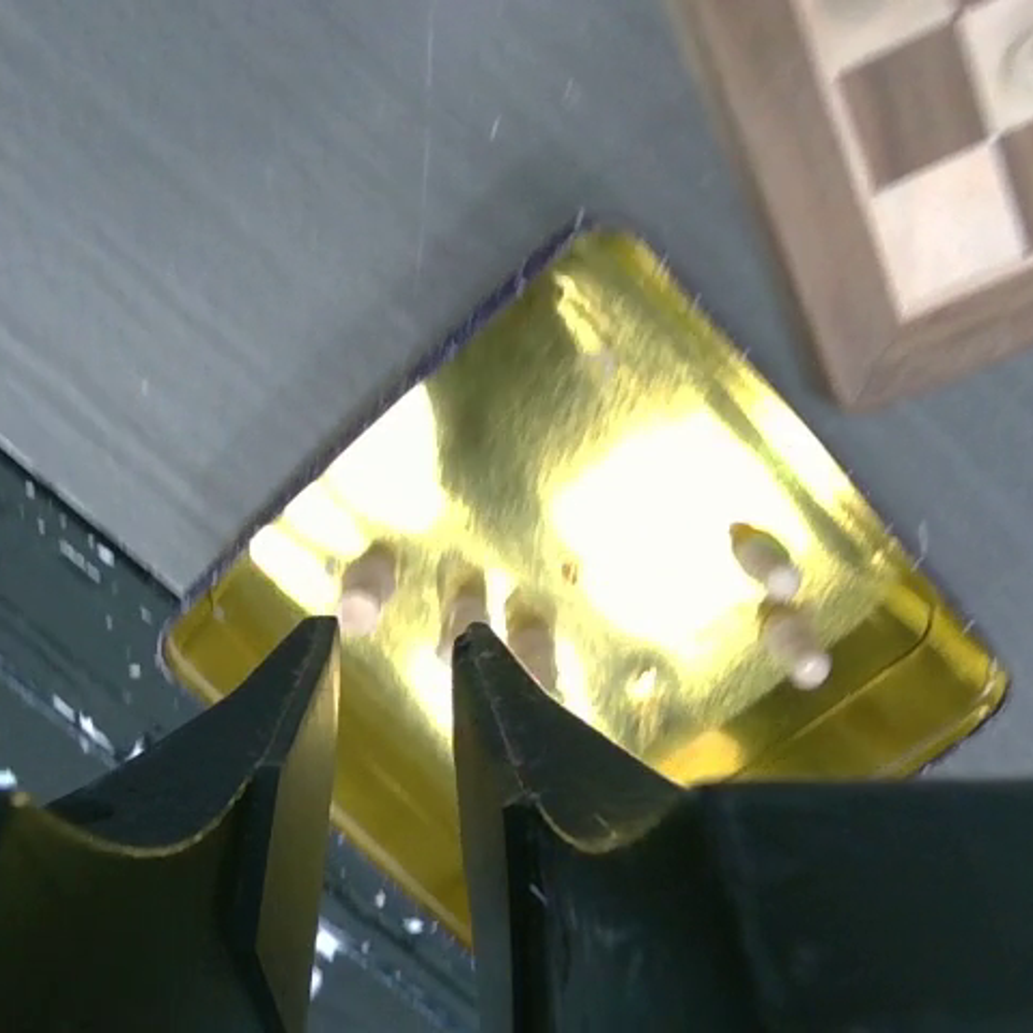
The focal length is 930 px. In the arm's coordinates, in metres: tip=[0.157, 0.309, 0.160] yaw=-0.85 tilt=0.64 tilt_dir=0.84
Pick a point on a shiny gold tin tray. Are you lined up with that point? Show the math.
Shiny gold tin tray: at (575, 496)
Spot straight below the gripper: (438, 476)
Gap right in the image ~ 0.042 m
Gap up in the image ~ -0.005 m
Image right, in the arm's axes = (cos(yaw), sin(yaw)) = (cos(-0.85), sin(-0.85)) = (0.660, -0.751)
Image up, in the arm's axes = (-sin(yaw), cos(yaw)) = (0.751, 0.660)
Move = gap right * image right + gap up * image up = 0.042 * (0.660, -0.751) + (-0.005) * (0.751, 0.660) = (0.024, -0.035) m
Target = tip + move = (0.157, 0.309) + (0.024, -0.035) = (0.181, 0.274) m
Length of the move = sqrt(0.024**2 + (-0.035)**2) = 0.042 m
Lined up (within 0.02 m)? 0.042 >= 0.02, so no
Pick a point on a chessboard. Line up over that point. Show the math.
Chessboard: at (1025, 160)
Spot straight below the gripper: (438, 476)
Gap right in the image ~ 0.147 m
Gap up in the image ~ 0.087 m
Image right, in the arm's axes = (cos(yaw), sin(yaw)) = (cos(-0.85), sin(-0.85)) = (0.660, -0.751)
Image up, in the arm's axes = (-sin(yaw), cos(yaw)) = (0.751, 0.660)
Move = gap right * image right + gap up * image up = 0.147 * (0.660, -0.751) + 0.087 * (0.751, 0.660) = (0.162, -0.053) m
Target = tip + move = (0.157, 0.309) + (0.162, -0.053) = (0.319, 0.256) m
Length of the move = sqrt(0.162**2 + (-0.053)**2) = 0.170 m
Lined up before moving (within 0.02 m)? 0.170 >= 0.02, so no
